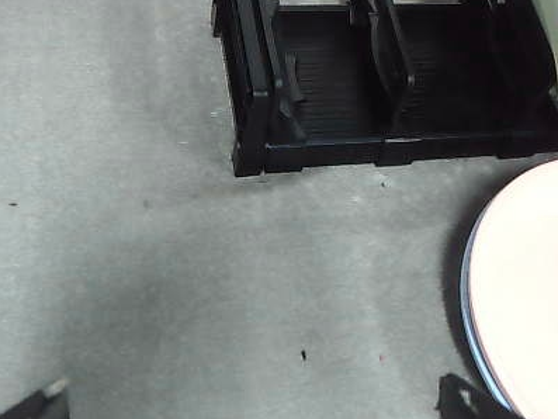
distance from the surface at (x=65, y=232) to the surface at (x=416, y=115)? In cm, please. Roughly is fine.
23 cm
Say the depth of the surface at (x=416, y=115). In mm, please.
410 mm
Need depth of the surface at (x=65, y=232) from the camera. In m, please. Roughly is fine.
0.35 m
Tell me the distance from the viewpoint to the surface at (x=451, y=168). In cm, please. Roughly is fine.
41 cm
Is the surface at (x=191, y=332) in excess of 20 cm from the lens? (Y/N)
Y
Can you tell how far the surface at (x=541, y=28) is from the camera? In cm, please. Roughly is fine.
35 cm
